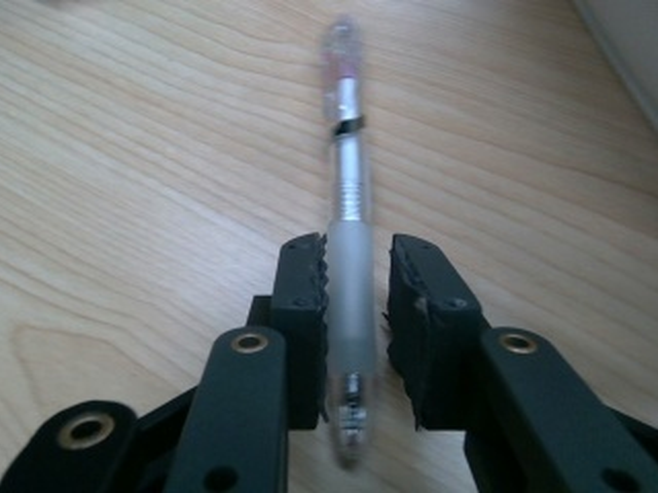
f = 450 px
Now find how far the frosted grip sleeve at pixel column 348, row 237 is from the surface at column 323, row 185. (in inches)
1.4 inches.
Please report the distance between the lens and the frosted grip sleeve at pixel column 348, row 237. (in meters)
0.100 meters.
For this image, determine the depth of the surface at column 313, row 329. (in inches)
2.8 inches.
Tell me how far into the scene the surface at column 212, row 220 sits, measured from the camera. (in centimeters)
12.6 centimeters.
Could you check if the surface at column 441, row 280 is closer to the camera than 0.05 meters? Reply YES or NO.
NO.
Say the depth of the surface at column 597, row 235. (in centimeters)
12.5 centimeters.
